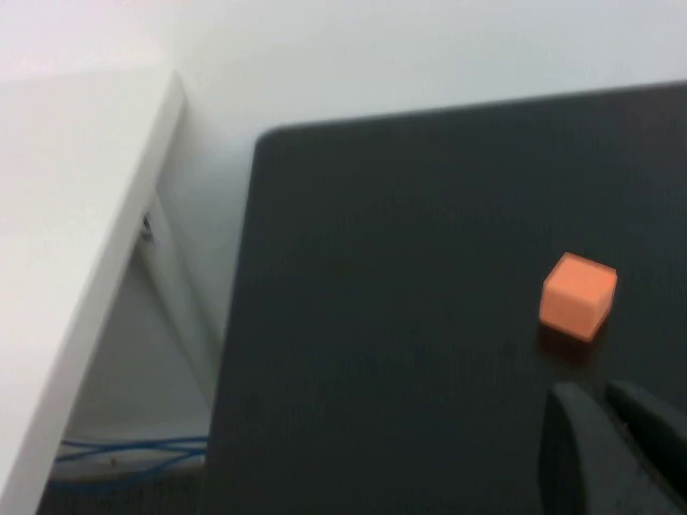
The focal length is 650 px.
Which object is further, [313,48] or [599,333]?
[313,48]

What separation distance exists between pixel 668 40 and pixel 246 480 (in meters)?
0.577

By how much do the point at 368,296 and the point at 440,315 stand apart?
59 mm

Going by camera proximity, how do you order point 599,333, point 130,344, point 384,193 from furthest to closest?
point 130,344
point 384,193
point 599,333

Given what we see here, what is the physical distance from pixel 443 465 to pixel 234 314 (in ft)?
0.667

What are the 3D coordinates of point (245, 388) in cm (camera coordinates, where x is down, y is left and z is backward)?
(8.7, 7.0, -45.5)

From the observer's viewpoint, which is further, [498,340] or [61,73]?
[61,73]

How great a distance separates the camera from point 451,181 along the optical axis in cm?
60.0

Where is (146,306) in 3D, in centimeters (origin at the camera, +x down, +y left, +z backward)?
(5.7, 26.6, -87.5)

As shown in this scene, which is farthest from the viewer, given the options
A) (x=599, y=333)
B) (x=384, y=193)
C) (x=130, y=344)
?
(x=130, y=344)

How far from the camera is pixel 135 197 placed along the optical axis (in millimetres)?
545

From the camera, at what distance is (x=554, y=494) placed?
10.8cm

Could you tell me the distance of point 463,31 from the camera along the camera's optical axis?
0.643m

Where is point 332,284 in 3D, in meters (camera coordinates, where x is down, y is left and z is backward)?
(0.017, 0.011, -0.520)

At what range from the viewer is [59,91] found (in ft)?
2.180

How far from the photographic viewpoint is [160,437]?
1.098 m

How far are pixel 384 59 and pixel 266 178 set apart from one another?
170 millimetres

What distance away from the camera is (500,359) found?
1.460 ft

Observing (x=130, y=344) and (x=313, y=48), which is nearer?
(x=313, y=48)

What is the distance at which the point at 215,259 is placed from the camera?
0.841 metres

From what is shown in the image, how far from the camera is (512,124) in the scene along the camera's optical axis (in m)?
0.655

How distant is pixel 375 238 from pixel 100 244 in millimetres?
218

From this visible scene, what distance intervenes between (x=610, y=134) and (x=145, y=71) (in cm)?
46.2
